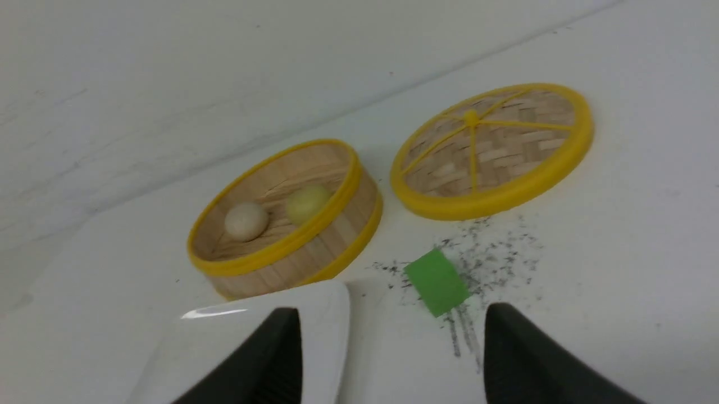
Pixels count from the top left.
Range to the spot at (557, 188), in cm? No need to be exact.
46
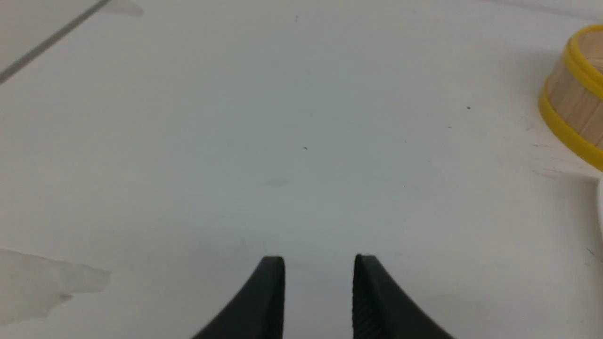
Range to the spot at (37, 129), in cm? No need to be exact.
35
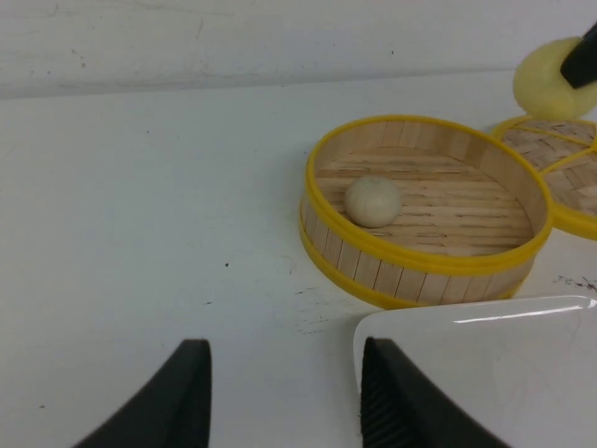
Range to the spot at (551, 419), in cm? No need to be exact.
42
